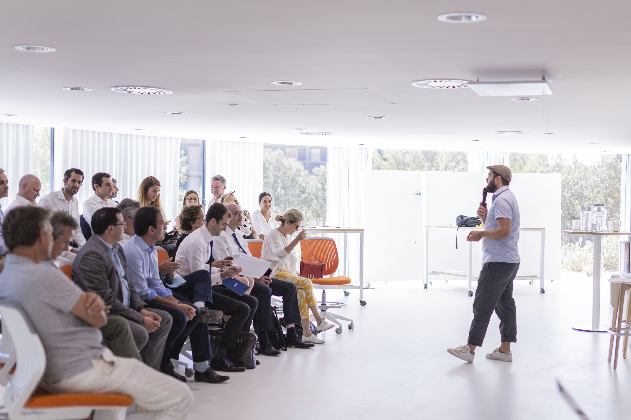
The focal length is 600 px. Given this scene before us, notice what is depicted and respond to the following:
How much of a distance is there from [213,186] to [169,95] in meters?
1.86

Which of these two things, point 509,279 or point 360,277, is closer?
point 509,279

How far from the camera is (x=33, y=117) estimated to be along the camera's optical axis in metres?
7.97

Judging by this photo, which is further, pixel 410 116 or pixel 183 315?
pixel 410 116

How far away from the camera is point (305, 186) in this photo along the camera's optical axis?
14.0m

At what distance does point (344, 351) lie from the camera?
5.38 metres

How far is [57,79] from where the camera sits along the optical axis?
5.14m

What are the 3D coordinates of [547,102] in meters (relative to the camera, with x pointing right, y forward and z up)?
(2.22, 5.71, 1.03)

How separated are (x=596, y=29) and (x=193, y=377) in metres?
3.51

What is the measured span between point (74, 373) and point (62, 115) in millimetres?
6093

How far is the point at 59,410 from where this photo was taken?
7.97 ft

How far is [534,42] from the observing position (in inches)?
140

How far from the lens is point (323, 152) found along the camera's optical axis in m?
14.2

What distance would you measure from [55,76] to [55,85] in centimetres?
50

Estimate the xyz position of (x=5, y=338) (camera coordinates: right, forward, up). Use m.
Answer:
(-1.48, 2.85, -0.61)

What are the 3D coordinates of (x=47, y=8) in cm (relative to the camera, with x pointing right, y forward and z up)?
(-138, 307, 104)

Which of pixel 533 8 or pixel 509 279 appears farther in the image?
pixel 509 279

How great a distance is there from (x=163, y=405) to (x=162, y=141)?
870 centimetres

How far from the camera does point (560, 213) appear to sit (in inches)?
427

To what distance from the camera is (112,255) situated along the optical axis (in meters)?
3.40

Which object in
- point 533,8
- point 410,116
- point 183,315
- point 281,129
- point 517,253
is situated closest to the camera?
point 533,8

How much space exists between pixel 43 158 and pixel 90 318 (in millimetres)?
9889

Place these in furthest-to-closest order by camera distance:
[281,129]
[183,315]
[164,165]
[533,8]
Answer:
1. [164,165]
2. [281,129]
3. [183,315]
4. [533,8]
